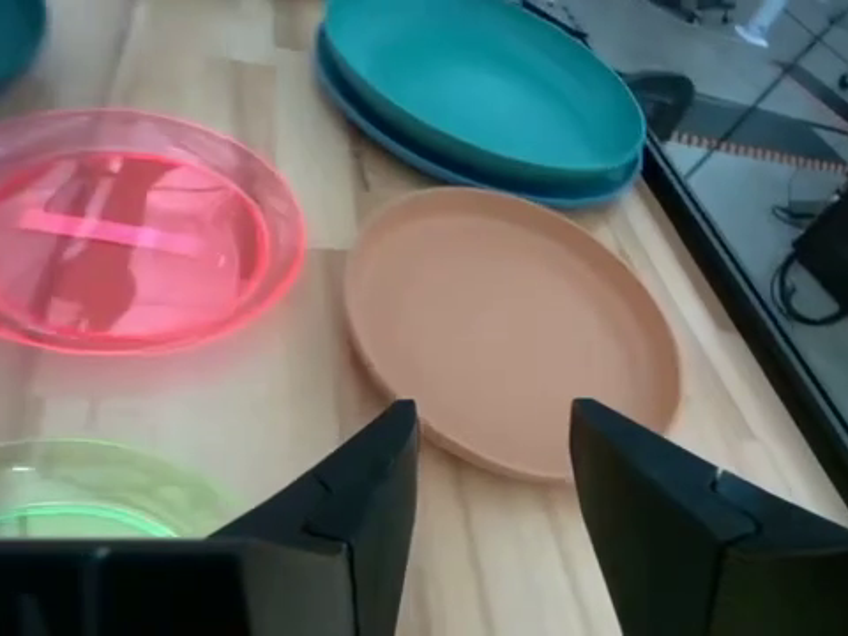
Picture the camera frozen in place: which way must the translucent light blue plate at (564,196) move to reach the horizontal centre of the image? Left
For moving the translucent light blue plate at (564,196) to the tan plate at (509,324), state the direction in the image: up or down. Down
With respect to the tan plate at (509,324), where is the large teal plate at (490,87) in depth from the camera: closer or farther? Farther
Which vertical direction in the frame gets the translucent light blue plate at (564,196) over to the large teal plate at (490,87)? Up
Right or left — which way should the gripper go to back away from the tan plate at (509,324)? Left
